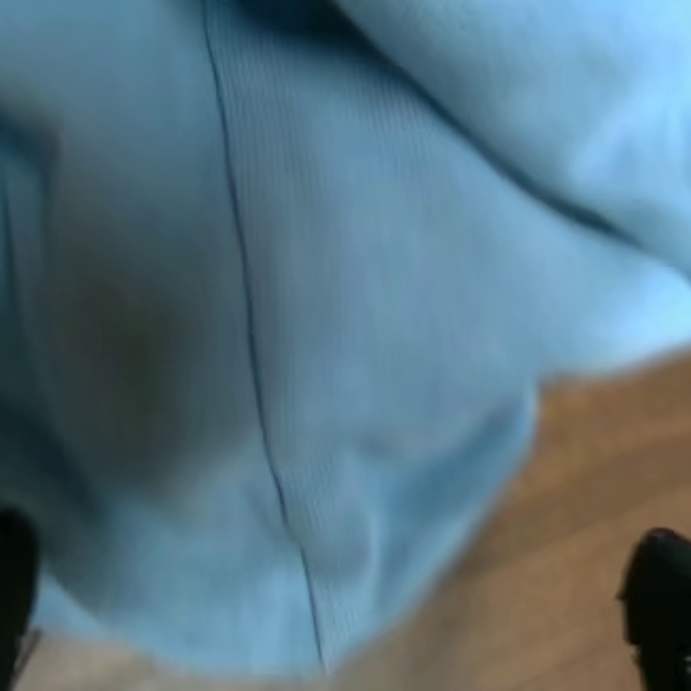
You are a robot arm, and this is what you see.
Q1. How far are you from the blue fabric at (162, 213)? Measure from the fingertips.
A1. Approximately 5 cm.

